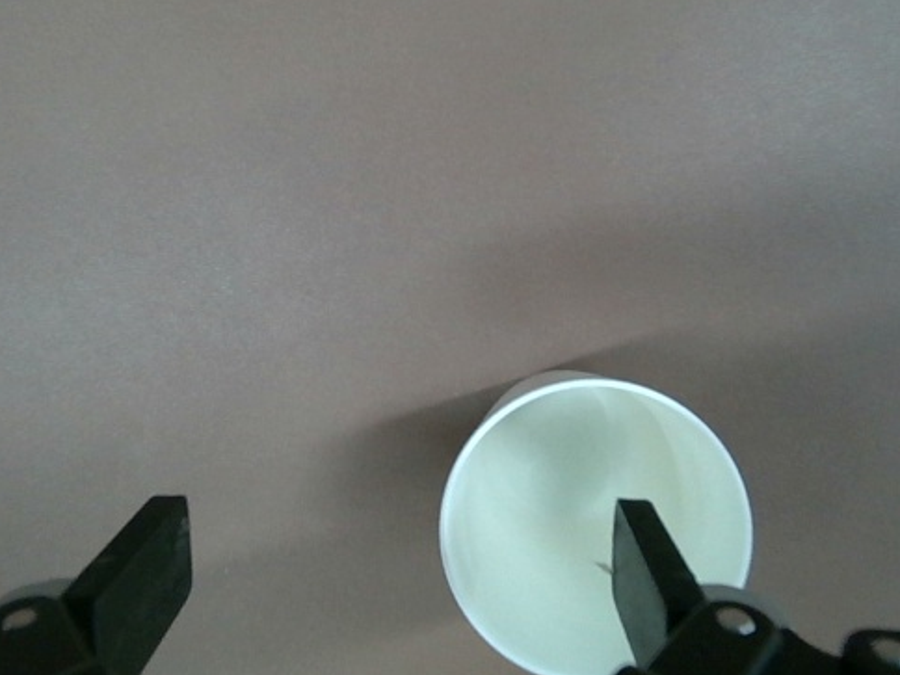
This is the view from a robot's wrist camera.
depth at the white cup at 571,443 = 256 mm
lateral gap to the white cup at 571,443 = Right 55 mm
